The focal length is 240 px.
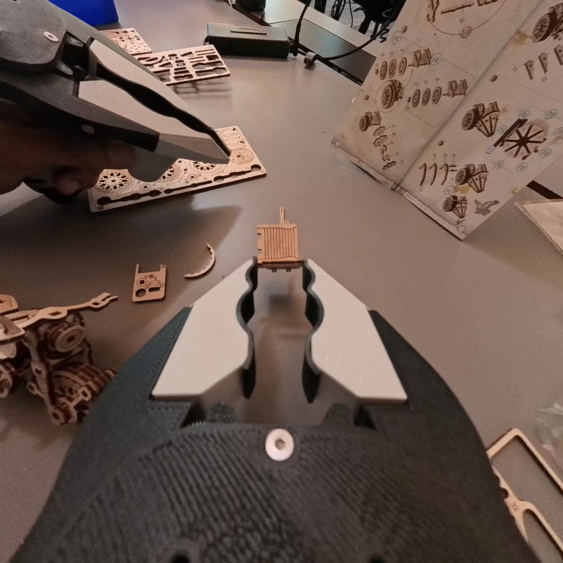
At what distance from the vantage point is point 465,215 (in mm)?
222

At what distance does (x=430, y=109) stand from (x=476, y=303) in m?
0.178

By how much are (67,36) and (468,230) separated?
328 mm

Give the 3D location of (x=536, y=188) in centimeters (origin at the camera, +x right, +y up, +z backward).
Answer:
(30.5, 11.1, -28.3)

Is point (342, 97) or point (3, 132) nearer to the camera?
point (3, 132)

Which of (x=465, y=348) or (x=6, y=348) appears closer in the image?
(x=6, y=348)

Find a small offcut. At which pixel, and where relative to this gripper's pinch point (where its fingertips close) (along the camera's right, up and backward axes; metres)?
(149, 283), offset (-0.099, -0.016, -0.024)

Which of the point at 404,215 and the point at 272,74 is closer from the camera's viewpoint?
the point at 404,215

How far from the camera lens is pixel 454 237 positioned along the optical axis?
0.761 feet

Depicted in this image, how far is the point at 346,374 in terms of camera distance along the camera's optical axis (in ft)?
0.225

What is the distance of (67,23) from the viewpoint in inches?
5.60

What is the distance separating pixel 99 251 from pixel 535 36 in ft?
1.186

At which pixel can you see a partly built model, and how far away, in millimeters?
(42, 350), 110 millimeters

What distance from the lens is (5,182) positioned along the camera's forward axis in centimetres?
15.9

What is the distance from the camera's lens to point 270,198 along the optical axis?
0.771ft

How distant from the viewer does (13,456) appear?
0.125 metres

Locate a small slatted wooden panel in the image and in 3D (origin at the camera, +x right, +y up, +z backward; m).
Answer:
[277,243], at (-0.003, 0.026, -0.161)

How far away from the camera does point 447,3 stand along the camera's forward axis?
0.602ft

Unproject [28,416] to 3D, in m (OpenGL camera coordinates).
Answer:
(-0.143, -0.076, -0.133)

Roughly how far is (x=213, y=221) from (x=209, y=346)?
161mm
